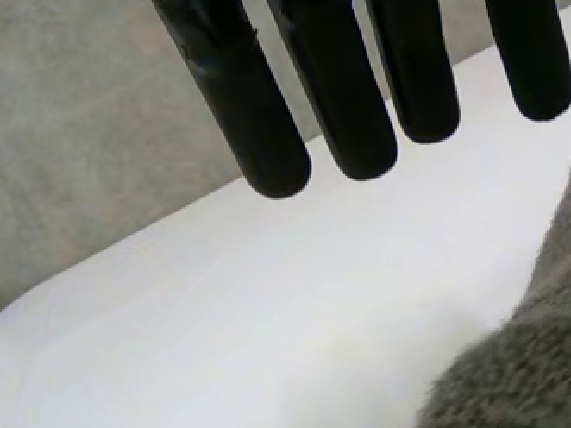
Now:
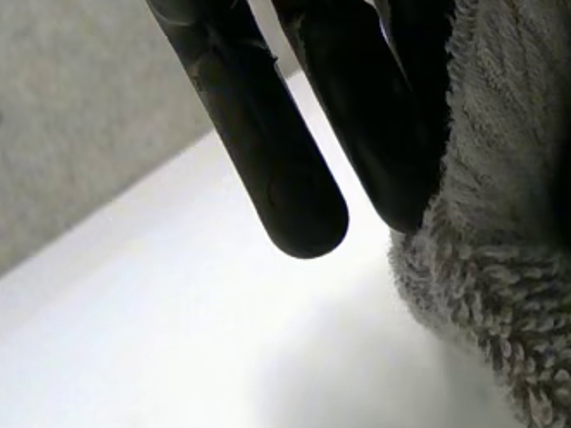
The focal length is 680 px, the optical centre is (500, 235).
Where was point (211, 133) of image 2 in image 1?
hidden
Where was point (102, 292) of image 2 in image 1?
[360, 197]
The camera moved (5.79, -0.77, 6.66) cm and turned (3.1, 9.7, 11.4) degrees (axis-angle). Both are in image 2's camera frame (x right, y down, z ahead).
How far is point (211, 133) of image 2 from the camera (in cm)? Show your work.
Match in image 1: hidden, so can't triangulate
Depth by eye: about 61.7 cm
